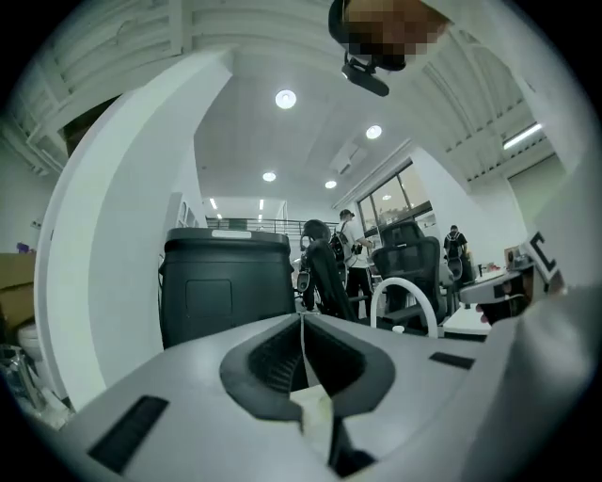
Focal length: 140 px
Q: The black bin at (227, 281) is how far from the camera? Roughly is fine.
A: approx. 0.5 meters
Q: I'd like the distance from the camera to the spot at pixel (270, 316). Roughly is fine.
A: approx. 0.5 meters
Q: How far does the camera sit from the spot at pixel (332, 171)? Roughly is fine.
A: approx. 5.3 meters
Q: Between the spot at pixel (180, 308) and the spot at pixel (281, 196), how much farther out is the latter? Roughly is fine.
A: approx. 6.0 meters
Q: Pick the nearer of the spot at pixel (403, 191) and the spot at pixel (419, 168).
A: the spot at pixel (419, 168)
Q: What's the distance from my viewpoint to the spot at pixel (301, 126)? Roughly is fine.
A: approx. 3.6 meters
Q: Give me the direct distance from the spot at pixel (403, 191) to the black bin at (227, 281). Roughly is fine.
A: approx. 6.0 meters
